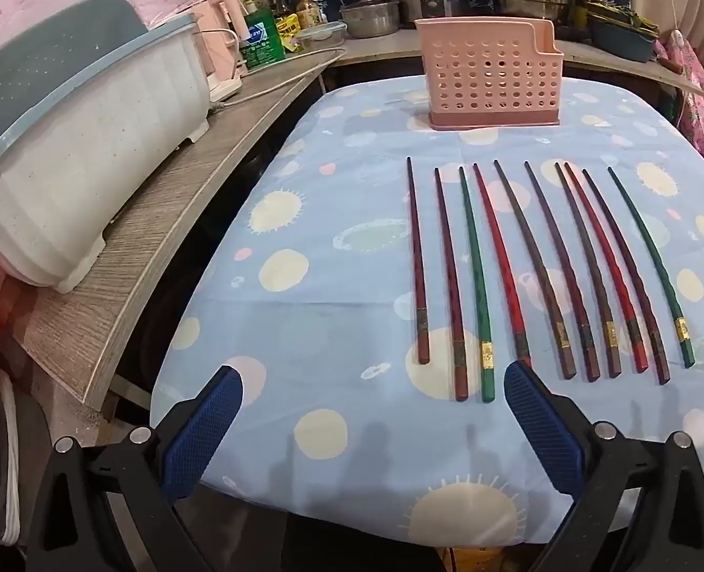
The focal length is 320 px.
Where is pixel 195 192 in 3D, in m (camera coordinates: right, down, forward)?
(-0.161, -0.093, 0.290)

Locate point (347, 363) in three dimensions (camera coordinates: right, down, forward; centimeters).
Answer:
(-0.3, 5.3, 21.4)

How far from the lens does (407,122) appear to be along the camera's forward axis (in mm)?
399

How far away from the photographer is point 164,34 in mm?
248

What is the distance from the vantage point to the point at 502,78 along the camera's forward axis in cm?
29.4

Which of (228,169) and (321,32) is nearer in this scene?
(228,169)

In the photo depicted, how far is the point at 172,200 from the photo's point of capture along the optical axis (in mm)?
295

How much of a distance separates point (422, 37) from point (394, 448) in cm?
39.7

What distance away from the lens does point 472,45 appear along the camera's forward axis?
0.887 ft

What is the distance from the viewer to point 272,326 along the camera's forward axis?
248 mm

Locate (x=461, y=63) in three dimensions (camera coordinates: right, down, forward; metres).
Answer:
(0.124, -0.258, 0.293)

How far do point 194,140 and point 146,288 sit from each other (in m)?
0.276

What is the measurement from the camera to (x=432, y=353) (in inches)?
8.00

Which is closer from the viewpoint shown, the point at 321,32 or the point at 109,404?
the point at 109,404

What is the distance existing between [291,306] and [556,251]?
0.219 metres

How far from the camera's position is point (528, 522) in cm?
12.1

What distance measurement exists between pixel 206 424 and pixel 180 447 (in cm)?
1.6

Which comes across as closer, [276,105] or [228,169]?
[228,169]

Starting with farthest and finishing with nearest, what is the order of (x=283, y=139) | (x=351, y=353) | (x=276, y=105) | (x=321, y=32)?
(x=321, y=32)
(x=283, y=139)
(x=276, y=105)
(x=351, y=353)

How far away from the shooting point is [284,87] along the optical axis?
45.5cm

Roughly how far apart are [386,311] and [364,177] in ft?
0.570

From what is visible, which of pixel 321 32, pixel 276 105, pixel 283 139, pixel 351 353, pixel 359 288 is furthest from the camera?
pixel 321 32

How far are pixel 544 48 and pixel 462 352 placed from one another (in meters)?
0.406
